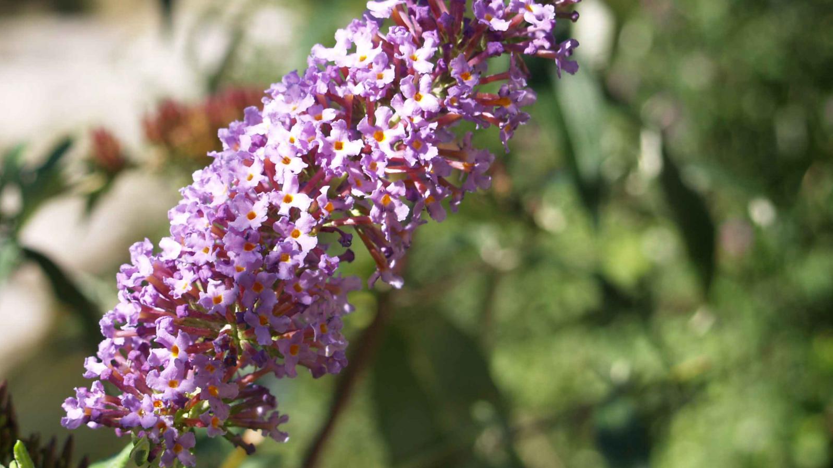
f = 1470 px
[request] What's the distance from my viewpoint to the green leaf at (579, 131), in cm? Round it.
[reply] 45cm or so.
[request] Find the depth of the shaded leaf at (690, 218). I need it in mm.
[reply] About 474mm from the camera.
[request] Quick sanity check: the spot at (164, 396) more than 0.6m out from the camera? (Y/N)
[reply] N
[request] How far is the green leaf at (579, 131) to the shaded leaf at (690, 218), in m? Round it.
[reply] Roughly 0.06m.
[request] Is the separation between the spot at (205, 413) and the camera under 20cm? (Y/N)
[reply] N
